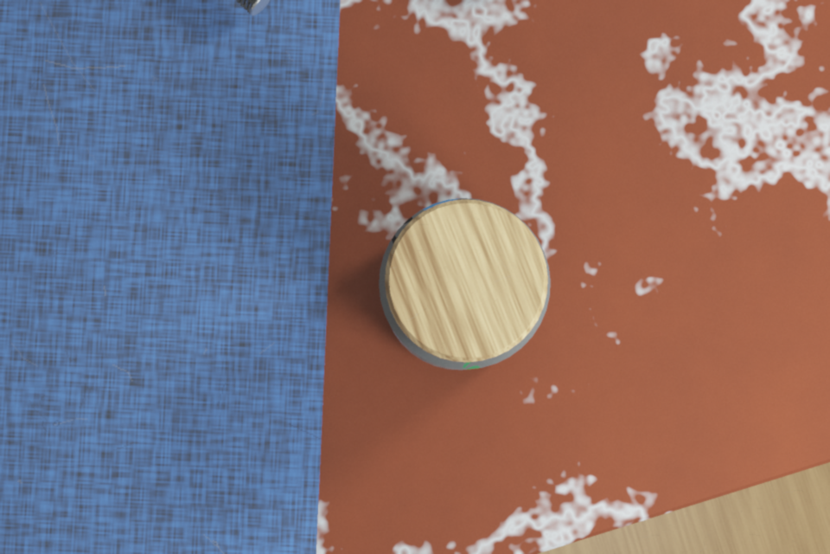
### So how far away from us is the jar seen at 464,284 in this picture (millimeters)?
549

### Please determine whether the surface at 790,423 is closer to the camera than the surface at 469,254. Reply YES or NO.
NO.

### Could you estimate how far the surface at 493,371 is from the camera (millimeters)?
643

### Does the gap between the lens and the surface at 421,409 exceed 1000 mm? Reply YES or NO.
NO.

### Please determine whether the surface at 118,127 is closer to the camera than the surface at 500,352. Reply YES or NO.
NO.

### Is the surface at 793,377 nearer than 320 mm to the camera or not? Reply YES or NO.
NO.

